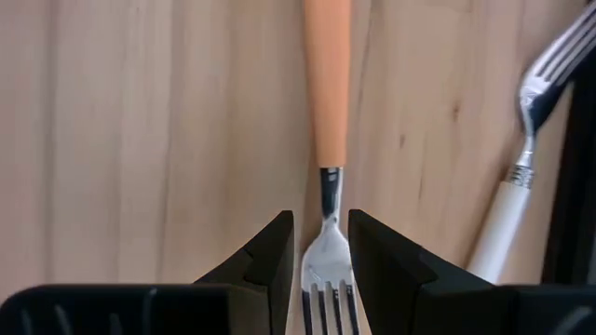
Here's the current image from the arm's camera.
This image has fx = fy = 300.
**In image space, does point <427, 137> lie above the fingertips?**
Yes.

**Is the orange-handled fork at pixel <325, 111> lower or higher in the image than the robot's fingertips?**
In the image, the orange-handled fork at pixel <325, 111> appears higher than the robot's fingertips.

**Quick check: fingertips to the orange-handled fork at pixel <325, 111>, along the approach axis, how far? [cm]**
About 2.3 cm, forward only.

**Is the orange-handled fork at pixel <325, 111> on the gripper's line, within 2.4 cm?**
No.

